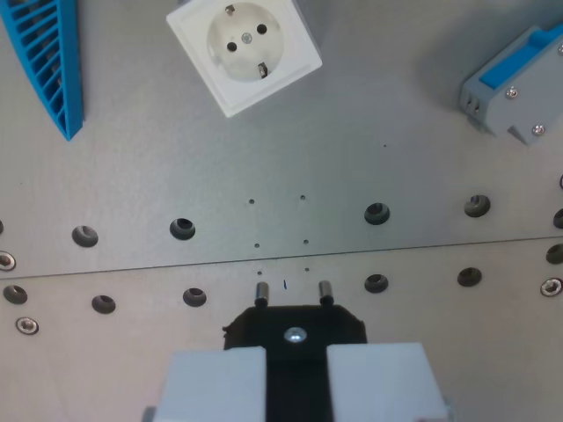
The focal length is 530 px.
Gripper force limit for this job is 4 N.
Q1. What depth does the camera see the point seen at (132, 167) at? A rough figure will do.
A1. 36 cm

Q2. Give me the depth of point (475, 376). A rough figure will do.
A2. 47 cm

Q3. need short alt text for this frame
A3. Gripper above a drilled metal worktop

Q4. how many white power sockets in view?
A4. There is one white power socket.

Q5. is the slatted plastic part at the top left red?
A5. No, it's blue.

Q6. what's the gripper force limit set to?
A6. The gripper force limit is 4 N.

